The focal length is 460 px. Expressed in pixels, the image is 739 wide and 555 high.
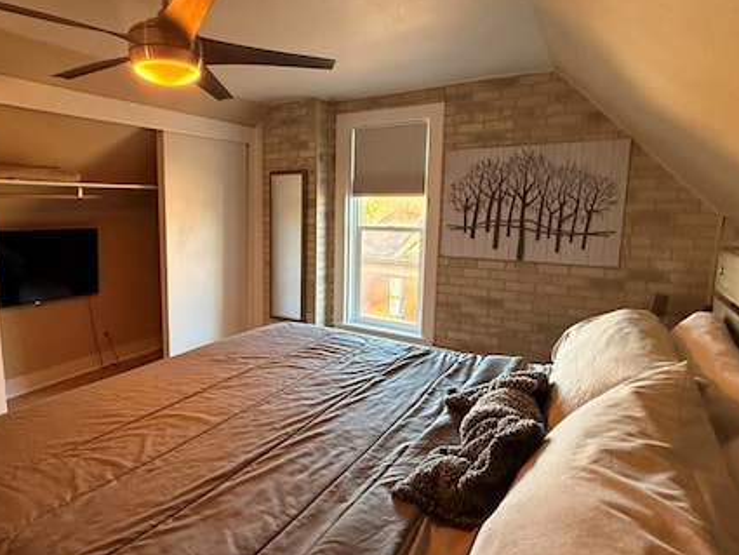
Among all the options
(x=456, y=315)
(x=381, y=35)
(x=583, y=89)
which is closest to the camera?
(x=381, y=35)

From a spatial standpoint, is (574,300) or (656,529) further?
(574,300)

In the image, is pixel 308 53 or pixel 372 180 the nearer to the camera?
pixel 308 53

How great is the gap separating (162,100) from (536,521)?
3.51 metres

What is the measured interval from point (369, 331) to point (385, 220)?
3.19ft

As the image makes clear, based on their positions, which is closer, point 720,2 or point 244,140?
point 720,2

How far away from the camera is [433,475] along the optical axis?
1.21m

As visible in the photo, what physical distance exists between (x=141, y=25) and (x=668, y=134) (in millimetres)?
2385

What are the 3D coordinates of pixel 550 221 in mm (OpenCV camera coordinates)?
(1191, -380, 3271)

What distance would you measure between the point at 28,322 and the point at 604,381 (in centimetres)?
401

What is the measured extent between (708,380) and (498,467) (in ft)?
2.49

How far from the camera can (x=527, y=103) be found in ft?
10.7

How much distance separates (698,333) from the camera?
1.86m

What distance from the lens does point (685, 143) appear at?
7.39 ft

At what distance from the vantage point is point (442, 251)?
361cm

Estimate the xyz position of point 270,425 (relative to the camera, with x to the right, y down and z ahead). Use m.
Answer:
(-0.35, 0.50, 1.53)

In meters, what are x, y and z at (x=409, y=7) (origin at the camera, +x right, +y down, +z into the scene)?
(0.17, -1.26, 2.15)

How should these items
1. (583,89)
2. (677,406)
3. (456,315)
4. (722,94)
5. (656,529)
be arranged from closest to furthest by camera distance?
1. (656,529)
2. (677,406)
3. (722,94)
4. (583,89)
5. (456,315)

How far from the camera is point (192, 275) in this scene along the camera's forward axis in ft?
12.5

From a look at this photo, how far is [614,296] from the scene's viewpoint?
3198 millimetres

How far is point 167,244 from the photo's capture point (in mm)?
3573

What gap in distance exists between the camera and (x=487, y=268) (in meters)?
3.48

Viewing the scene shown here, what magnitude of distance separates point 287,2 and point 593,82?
1724mm
